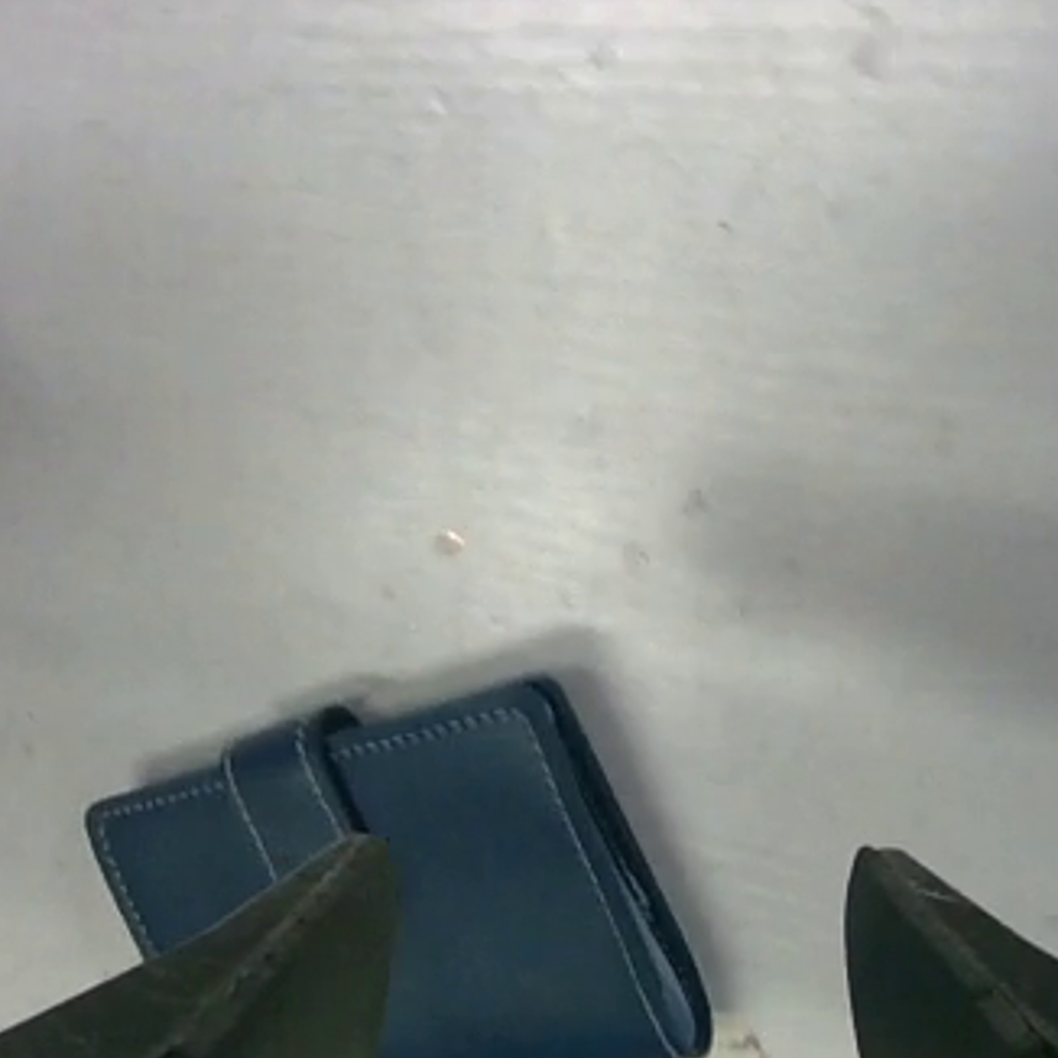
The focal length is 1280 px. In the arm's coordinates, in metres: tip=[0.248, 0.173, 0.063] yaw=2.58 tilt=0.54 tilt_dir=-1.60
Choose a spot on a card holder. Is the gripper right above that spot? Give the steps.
Card holder: pixel (543, 965)
Going straight down, the gripper lands at: (738, 667)
Error right in the image ≈ -0.029 m
Error up in the image ≈ -0.051 m
Image right, in the arm's axes = (cos(yaw), sin(yaw)) = (cos(2.58), sin(2.58)) = (-0.846, 0.533)
Image up, in the arm's axes = (-sin(yaw), cos(yaw)) = (-0.533, -0.846)
Move = error right × image right + error up × image up = -0.029 × (-0.846, 0.533) + (-0.051) × (-0.533, -0.846) = (0.052, 0.028) m
New position = tip + move = (0.248, 0.173) + (0.052, 0.028) = (0.300, 0.201) m
Length of the move = √(0.052² + 0.028²) = 0.059 m
Lined up (within 0.02 m)? 0.059 ≥ 0.02, so no
